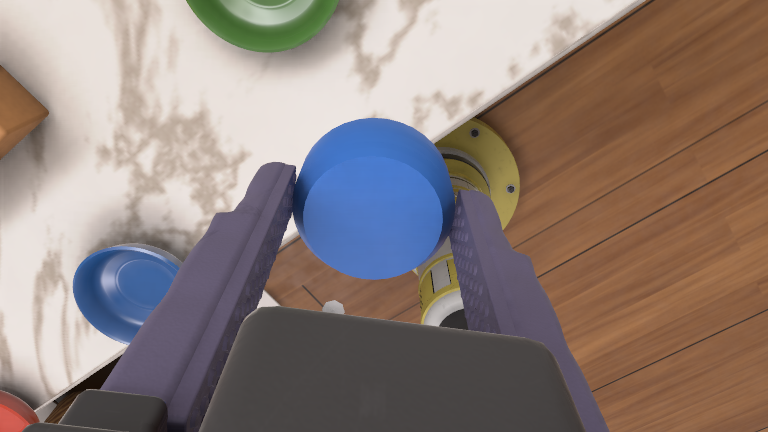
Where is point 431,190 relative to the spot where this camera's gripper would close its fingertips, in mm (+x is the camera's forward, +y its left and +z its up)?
(-17, -17, 2)

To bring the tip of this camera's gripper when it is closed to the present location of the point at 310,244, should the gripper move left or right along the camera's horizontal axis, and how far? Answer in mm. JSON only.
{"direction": "left", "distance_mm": 20}

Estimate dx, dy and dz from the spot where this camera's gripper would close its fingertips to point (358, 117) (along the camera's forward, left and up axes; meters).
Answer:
(0.200, 0.015, 0.066)

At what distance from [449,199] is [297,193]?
0.154ft

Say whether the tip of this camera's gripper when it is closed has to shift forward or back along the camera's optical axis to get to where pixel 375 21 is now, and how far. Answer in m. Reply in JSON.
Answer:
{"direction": "forward", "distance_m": 0.170}

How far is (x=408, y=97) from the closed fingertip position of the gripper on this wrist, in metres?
0.210

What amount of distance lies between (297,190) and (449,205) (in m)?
0.047

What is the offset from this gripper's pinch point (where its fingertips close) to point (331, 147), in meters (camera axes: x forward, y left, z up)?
(-0.016, 0.013, 0.015)

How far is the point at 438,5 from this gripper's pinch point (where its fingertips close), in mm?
215

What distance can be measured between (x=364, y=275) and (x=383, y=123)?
4.9 cm

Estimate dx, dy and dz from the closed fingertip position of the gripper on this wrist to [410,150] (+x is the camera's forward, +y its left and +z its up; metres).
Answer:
(-0.017, -0.011, 0.014)

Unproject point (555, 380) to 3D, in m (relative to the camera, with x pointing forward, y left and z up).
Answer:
(0.047, -0.016, -0.015)

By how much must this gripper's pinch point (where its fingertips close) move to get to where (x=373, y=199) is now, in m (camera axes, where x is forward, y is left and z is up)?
(-0.015, 0.000, 0.000)

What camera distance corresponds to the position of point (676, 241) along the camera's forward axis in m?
1.464

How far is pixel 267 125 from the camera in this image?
14.64 inches

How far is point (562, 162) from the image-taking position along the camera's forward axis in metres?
1.355

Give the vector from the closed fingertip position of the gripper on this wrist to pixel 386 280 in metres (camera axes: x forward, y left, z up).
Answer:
(1.362, -0.011, -0.198)

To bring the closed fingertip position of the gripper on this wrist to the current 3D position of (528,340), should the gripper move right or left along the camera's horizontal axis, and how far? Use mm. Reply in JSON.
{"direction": "right", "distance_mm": 17}

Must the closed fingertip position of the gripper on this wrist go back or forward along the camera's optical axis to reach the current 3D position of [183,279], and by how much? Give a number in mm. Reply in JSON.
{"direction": "back", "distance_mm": 66}

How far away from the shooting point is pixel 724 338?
1.626 m
